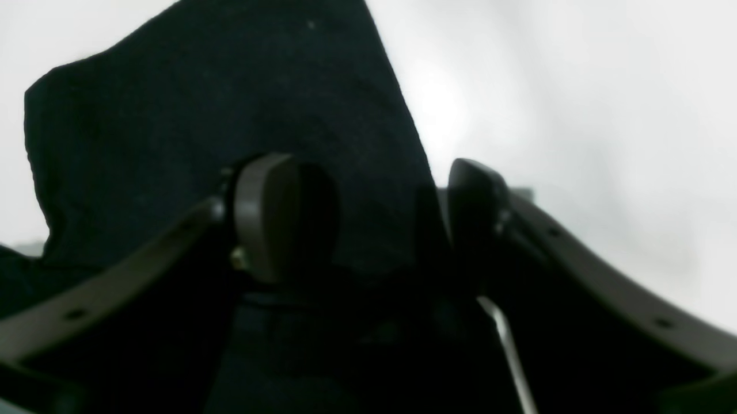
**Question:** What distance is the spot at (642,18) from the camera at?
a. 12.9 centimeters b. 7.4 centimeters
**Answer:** a

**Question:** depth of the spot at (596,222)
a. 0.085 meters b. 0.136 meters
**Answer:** b

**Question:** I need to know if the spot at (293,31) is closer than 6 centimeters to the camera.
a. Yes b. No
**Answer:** b

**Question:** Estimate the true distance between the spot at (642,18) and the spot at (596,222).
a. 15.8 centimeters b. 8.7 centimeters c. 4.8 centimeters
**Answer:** b

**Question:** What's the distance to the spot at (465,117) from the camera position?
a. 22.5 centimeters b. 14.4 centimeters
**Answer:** b

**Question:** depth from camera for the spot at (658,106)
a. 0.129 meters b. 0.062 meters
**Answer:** a

